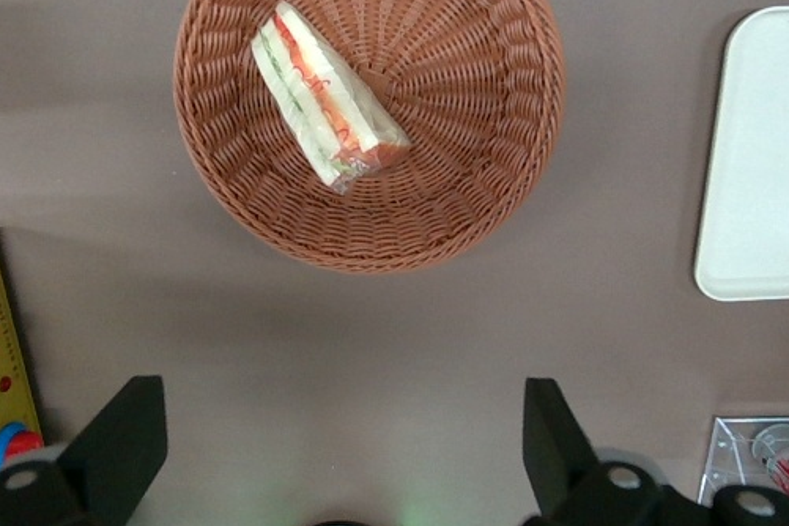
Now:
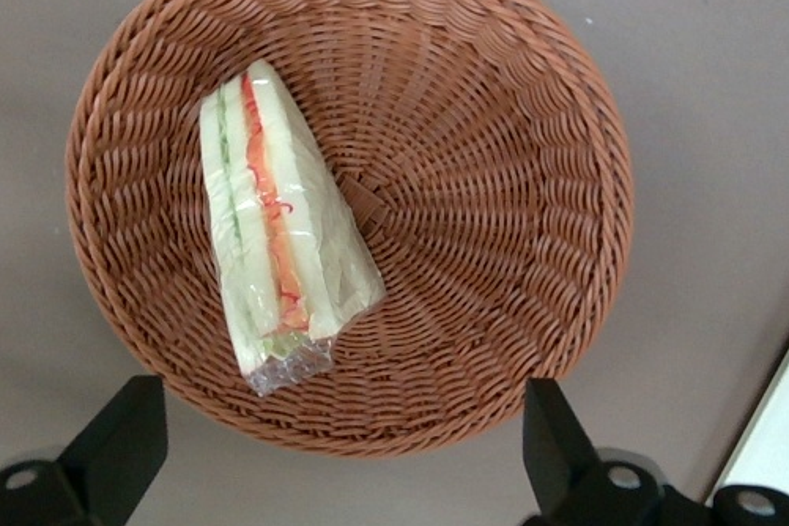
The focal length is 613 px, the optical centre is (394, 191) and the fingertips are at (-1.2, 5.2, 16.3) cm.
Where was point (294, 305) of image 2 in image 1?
[347, 133]
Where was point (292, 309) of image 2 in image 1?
[346, 136]
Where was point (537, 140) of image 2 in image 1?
[483, 4]
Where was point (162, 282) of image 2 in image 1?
[257, 181]
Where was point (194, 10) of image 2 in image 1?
out of view
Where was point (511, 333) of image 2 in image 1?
[506, 147]
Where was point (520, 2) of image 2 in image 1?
out of view
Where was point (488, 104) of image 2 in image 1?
out of view
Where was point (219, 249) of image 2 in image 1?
[291, 123]
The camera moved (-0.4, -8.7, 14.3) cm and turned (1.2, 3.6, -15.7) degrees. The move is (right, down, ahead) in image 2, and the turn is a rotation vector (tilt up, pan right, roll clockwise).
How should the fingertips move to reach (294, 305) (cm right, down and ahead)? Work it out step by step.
Match in image 1: (347, 133)
Lens distortion: small
With the camera's turn undone = (347, 133) rotated by (-1.2, -3.6, 15.7) degrees = (324, 130)
Parallax in y = 130 - 305 = -175 px
Pixels from centre = 130 - 191 = -61 px
Depth = (focal length × move down - pixels from centre × move ahead) / parallax = (613 × (-8.7) - (-61) × 14.3) / (-175) = (-5333.1 - (-872.3)) / (-175) = -4460.8 / (-175) = 25.5 cm
Right of the camera = (x - centre x) × depth / focal length = (294 - 394) × 25.5 / 613 = -4.2 cm
Down from the camera = (y - centre y) × depth / focal length = (305 - 191) × 25.5 / 613 = 4.7 cm
Offset = (right, down, depth) - fingertips = (-4.2, 4.7, 25.5) - (-1.2, 5.2, 16.3) = (-3.0, -0.5, 9.2) cm
If I closed now, would that point be between the fingertips? no
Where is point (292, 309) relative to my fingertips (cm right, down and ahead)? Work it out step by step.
Match in image 1: (346, 136)
Lens distortion: small
With the camera's turn undone = (346, 136) rotated by (-1.2, -3.6, 15.7) degrees = (323, 132)
Parallax in y = 132 - 309 = -177 px
Pixels from centre = 132 - 191 = -59 px
Depth = (focal length × move down - pixels from centre × move ahead) / parallax = (613 × (-8.7) - (-59) × 14.3) / (-177) = (-5333.1 - (-843.7)) / (-177) = -4489.4 / (-177) = 25.4 cm
Right of the camera = (x - centre x) × depth / focal length = (292 - 394) × 25.4 / 613 = -4.2 cm
Down from the camera = (y - centre y) × depth / focal length = (309 - 191) × 25.4 / 613 = 4.9 cm
Offset = (right, down, depth) - fingertips = (-4.2, 4.9, 25.4) - (-1.2, 5.2, 16.3) = (-3.0, -0.3, 9.1) cm
If I closed now, would that point be between the fingertips? no
